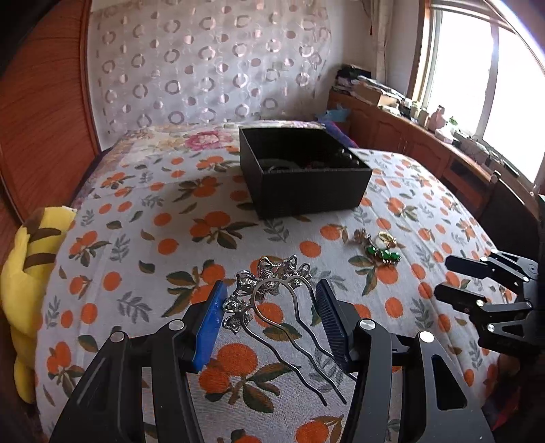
Question: In this picture, how far from the camera is pixel (x=149, y=212)? Give it in cm. Round it. Answer in JSON.
Answer: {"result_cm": 22}

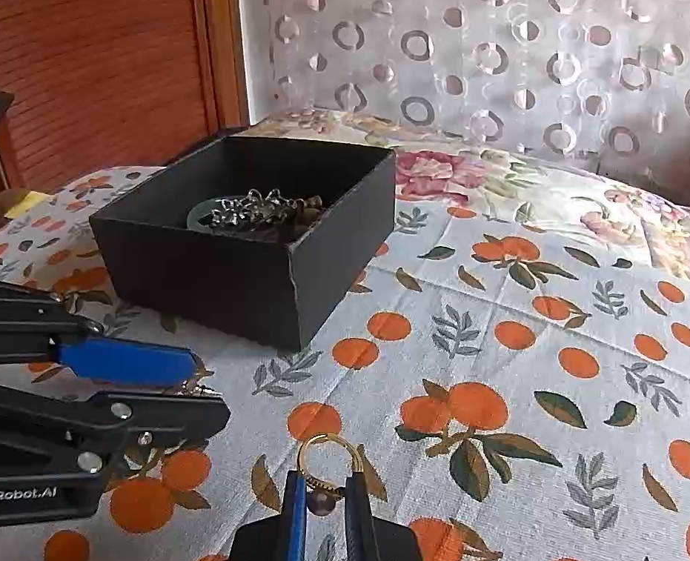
Question: In this picture, how far from the camera is pixel (x=365, y=235)? Give it in cm. Round it. Answer in JSON.
Answer: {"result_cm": 25}

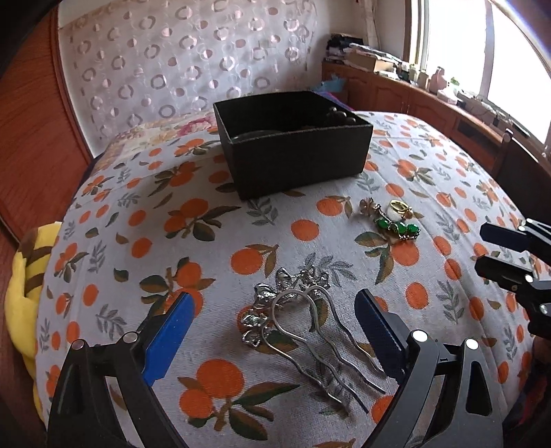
Question: In this picture, how far from the camera is pixel (x=306, y=182)? Give it in cm. Round it. Answer in JSON.
Answer: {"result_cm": 19}

